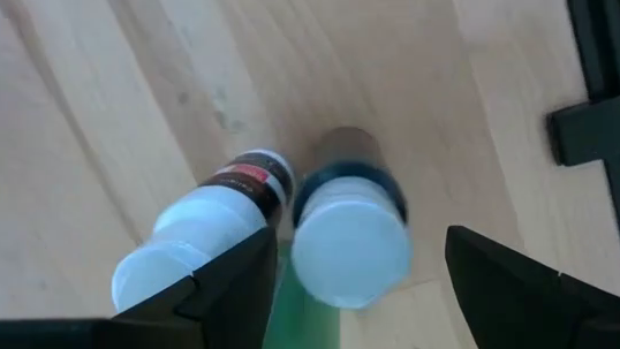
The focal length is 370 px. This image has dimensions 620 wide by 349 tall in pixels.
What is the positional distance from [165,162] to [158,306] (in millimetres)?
135

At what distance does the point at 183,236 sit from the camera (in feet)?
0.299

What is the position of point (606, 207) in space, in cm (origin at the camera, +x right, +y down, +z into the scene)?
(14.5, 1.6, 17.5)

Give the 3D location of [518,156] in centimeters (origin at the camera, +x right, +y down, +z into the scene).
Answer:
(9.8, -0.9, 17.2)

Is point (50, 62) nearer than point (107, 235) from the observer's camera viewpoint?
Yes

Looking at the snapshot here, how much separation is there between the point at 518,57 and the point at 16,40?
229 millimetres

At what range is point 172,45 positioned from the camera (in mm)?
172

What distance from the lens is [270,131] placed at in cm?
17.8

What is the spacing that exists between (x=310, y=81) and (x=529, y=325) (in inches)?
5.17

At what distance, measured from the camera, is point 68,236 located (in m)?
0.203

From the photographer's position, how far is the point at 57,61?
178mm

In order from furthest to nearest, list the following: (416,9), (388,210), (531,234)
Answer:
(531,234), (416,9), (388,210)

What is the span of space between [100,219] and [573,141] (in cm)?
23.3

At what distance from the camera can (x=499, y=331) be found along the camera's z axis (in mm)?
78

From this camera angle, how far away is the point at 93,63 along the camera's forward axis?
0.580ft

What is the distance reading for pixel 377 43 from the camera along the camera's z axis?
16.4 cm

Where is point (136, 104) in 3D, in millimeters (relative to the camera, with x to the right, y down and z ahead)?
(-83, -34, 180)

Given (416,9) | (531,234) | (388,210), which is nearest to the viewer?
(388,210)

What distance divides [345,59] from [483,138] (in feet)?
0.243

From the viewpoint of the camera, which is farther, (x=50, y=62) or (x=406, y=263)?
(x=50, y=62)

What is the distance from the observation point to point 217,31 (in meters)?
0.168

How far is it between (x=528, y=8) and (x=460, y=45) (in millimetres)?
31

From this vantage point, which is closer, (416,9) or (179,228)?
(179,228)
